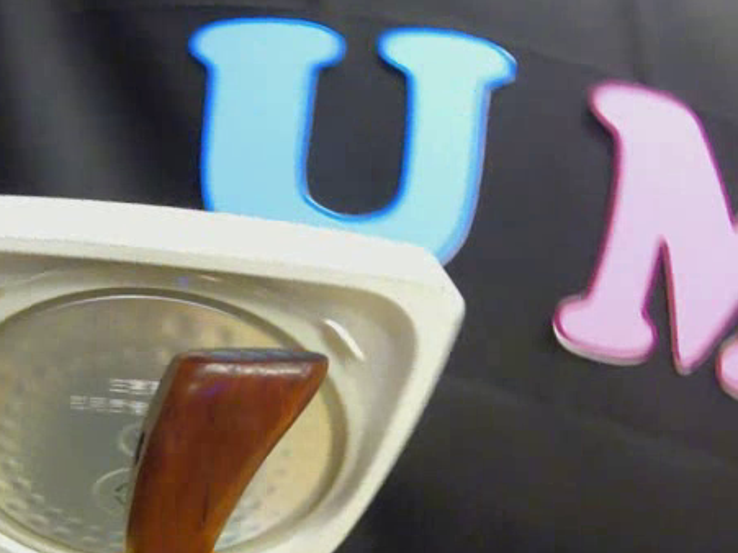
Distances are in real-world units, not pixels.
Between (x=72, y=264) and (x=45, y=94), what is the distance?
18.64 inches

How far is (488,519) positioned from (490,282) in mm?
306

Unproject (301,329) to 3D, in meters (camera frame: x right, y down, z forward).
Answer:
(-0.024, 0.022, 0.189)

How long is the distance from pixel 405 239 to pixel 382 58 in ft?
0.71

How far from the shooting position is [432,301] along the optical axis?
0.631ft

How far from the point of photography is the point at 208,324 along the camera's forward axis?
0.573ft

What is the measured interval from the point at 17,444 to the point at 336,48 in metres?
0.51

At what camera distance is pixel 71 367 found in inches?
6.52

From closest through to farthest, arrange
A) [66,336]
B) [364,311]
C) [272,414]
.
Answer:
1. [272,414]
2. [66,336]
3. [364,311]

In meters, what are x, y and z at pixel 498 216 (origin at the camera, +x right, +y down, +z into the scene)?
(0.137, -0.069, 0.529)

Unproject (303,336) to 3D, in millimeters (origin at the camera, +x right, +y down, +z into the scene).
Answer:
(-24, 25, 190)

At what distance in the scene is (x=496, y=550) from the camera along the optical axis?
55.6cm

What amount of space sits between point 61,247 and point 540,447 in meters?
0.55

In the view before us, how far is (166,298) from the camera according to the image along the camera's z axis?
16.5 cm

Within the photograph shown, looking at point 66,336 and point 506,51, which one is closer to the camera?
point 66,336

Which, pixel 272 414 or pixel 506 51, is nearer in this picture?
pixel 272 414

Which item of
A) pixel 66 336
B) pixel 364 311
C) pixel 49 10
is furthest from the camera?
pixel 49 10

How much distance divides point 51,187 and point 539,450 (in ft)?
2.08

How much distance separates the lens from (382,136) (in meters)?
0.53

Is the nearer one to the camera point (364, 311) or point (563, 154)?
point (364, 311)

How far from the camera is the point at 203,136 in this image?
1.707 ft

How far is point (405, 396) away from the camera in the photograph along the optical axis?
20.6cm

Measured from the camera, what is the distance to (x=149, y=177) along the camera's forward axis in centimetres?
51.9
